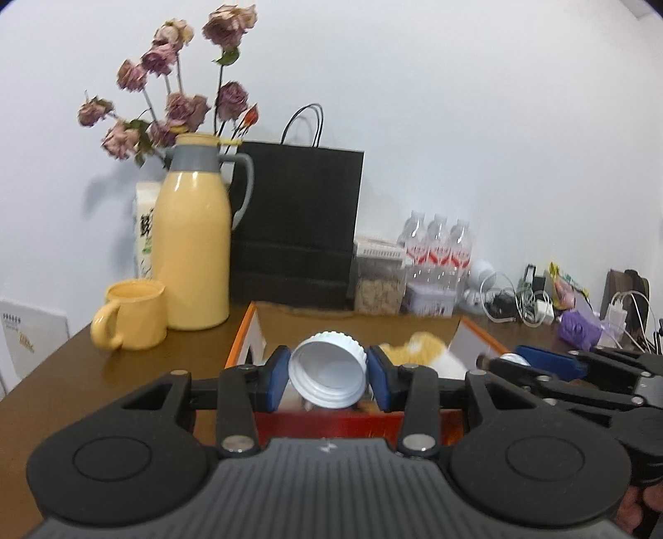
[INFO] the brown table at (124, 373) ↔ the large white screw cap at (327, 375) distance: 31.6cm.
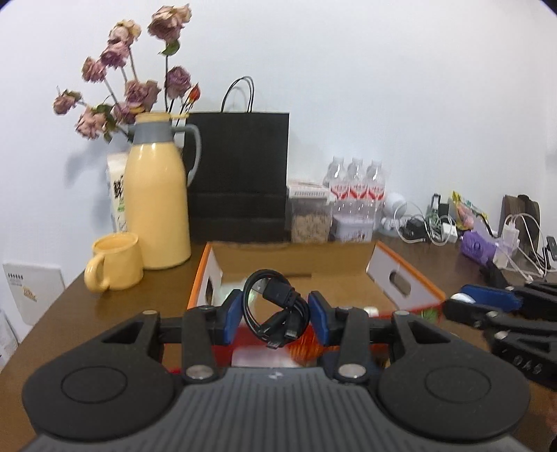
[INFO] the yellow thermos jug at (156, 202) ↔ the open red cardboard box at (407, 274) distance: 46.5cm.
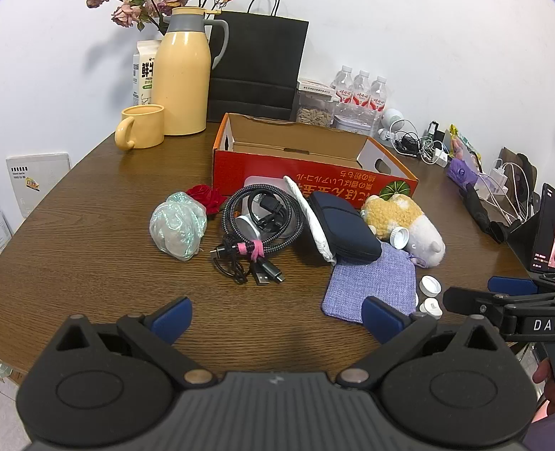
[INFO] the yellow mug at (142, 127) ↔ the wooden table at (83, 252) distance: 31.5cm.
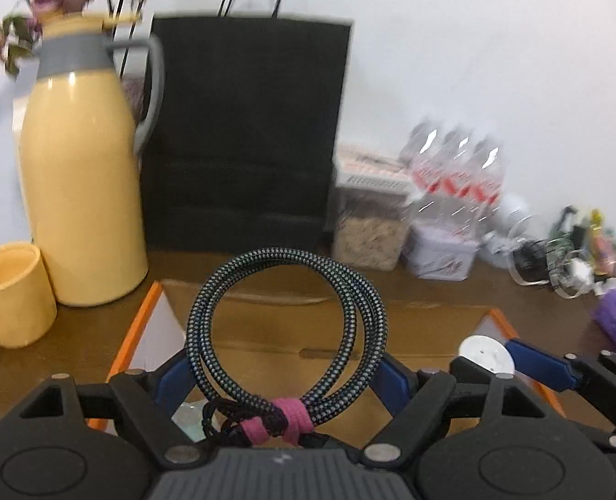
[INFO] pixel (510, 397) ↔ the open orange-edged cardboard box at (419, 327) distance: 24.1cm.
